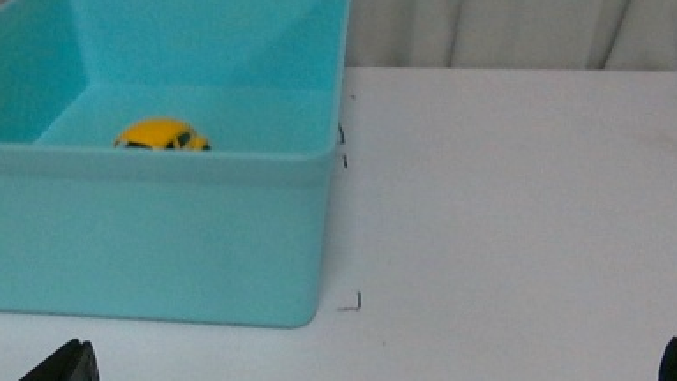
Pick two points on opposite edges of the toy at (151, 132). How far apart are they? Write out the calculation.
Physical span ≈ 5.4 cm
Endpoints: (124, 132), (200, 134)
Span in the image = √((200 − 124)² + (134 − 132)²) = 76 px
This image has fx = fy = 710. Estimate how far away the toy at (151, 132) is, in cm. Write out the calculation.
Depth = focal length × physical span ÷ span in the image = 710 × 5.4 ÷ 76 = 50.4 cm
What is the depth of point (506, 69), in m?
0.652
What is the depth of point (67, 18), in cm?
58.4
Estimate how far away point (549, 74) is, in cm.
65.4
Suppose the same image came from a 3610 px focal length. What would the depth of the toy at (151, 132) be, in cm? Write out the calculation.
Depth = focal length × physical span ÷ span in the image = 3610 × 5.4 ÷ 76 = 256.5 cm
